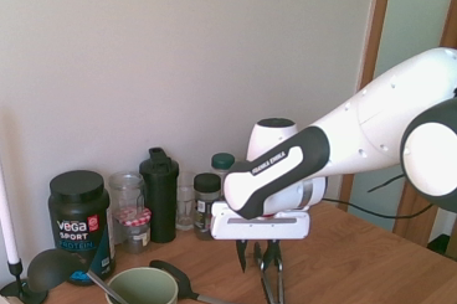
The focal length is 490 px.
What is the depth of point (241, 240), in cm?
101.9
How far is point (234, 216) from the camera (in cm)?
97.8
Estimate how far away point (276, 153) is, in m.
0.71
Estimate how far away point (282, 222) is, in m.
0.99
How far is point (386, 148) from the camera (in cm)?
58.4
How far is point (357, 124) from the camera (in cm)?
60.5
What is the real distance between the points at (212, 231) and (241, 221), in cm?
6.1
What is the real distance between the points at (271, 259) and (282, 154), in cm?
40.1
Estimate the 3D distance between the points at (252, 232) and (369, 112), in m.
0.45
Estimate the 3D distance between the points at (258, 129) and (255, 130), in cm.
1.2
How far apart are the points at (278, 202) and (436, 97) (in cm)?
32.7
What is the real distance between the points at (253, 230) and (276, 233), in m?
0.05
